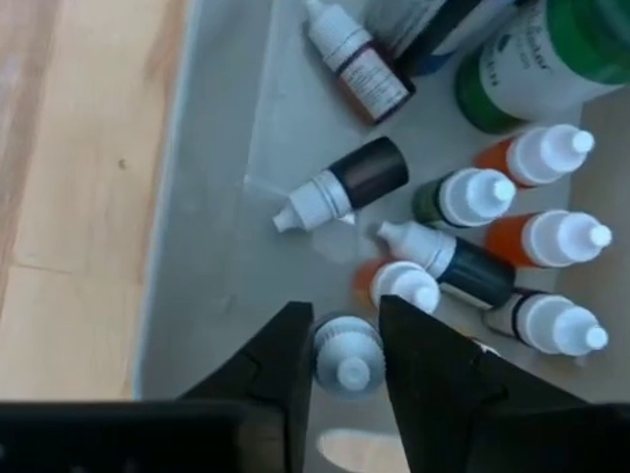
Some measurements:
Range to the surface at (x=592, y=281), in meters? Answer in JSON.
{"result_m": 0.146}

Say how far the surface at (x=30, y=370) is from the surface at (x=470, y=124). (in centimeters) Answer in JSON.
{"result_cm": 18.6}

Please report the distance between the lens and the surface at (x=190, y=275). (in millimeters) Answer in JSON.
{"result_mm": 160}

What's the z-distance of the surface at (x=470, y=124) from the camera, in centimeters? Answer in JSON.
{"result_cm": 16.5}

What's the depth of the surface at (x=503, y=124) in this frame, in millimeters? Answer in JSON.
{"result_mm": 151}

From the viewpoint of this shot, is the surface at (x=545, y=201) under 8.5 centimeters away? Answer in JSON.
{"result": false}

